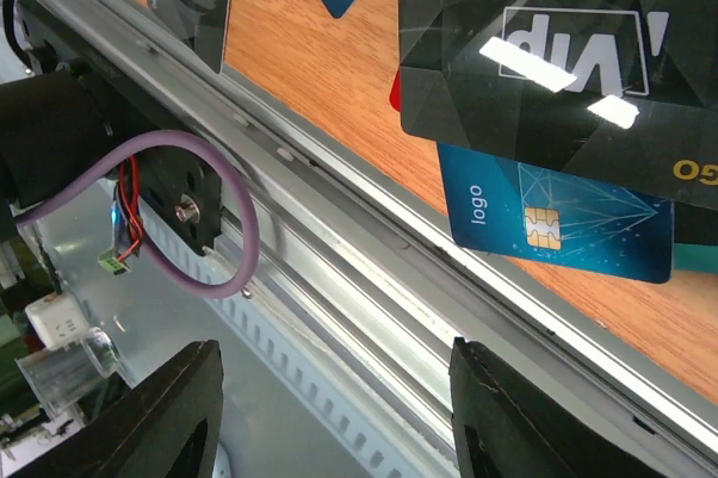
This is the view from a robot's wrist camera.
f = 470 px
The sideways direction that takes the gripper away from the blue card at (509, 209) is left.
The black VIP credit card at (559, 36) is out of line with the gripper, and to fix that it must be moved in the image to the left.
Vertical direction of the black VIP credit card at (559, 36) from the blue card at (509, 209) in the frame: up
